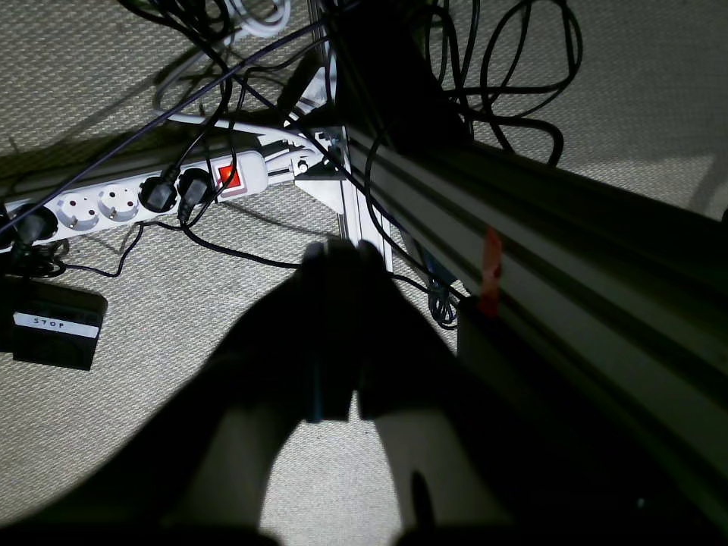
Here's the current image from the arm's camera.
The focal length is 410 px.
Input: depth from camera for the white power strip near (122, 201)
Output: Approximately 414 millimetres
Input: What is the true 3D distance from pixel (293, 210) to the white power strip near (122, 201)?
Output: Approximately 192 millimetres
Input: Report the depth value at pixel (467, 71).
Output: Approximately 518 millimetres
Input: How long would a straight line from pixel (115, 52) to pixel (252, 286) be?
Output: Approximately 302 millimetres
Input: Please estimate how far pixel (114, 343) lies from pixel (543, 70).
Output: Approximately 669 millimetres
Input: Find the distance between pixel (252, 286) and the camera.
Output: Approximately 549 millimetres
